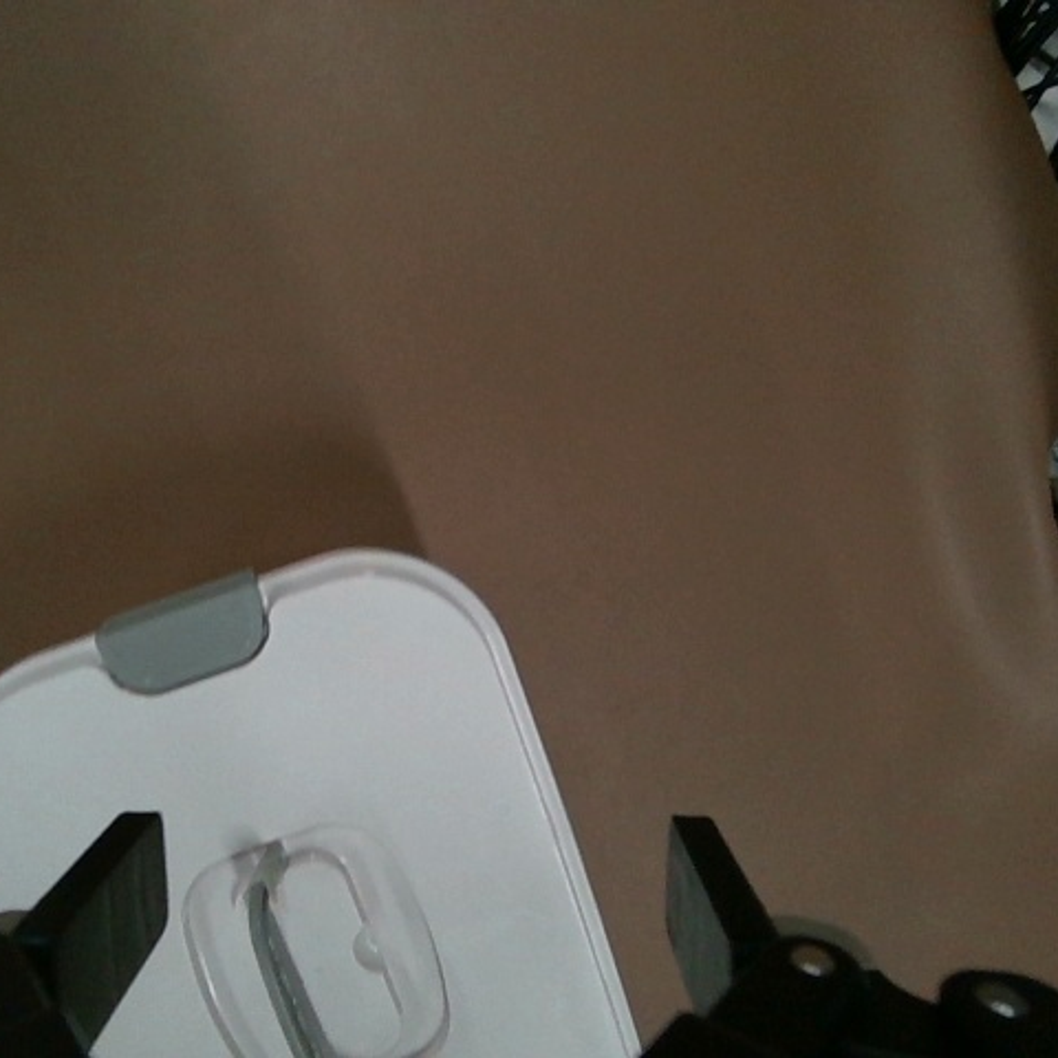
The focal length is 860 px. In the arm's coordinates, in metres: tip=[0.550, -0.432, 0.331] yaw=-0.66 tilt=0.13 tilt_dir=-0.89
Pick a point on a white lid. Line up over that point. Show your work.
White lid: pixel (353, 781)
Where the gripper would land: (387, 644)
Error right in the image ≈ -0.016 m
Error up in the image ≈ -0.056 m
Image right, in the arm's axes = (cos(yaw), sin(yaw)) = (cos(-0.66), sin(-0.66)) = (0.790, -0.613)
Image up, in the arm's axes = (-sin(yaw), cos(yaw)) = (0.613, 0.790)
Move = error right × image right + error up × image up = -0.016 × (0.790, -0.613) + (-0.056) × (0.613, 0.790) = (-0.047, -0.034) m
New position = tip + move = (0.550, -0.432) + (-0.047, -0.034) = (0.503, -0.466) m
Length of the move = √((-0.047)² + (-0.034)²) = 0.058 m
Lined up before the move (within 0.02 m)? 0.058 ≥ 0.02, so no
